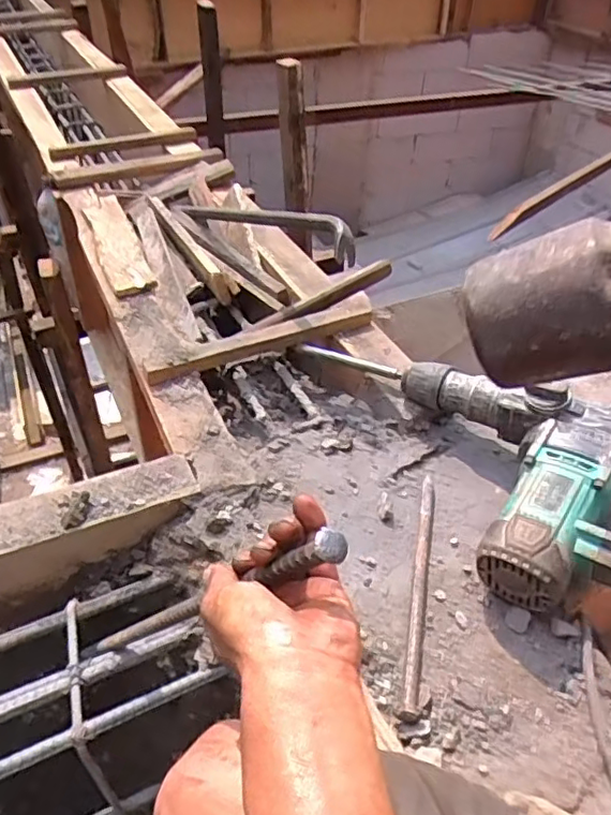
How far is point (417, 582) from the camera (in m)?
0.618
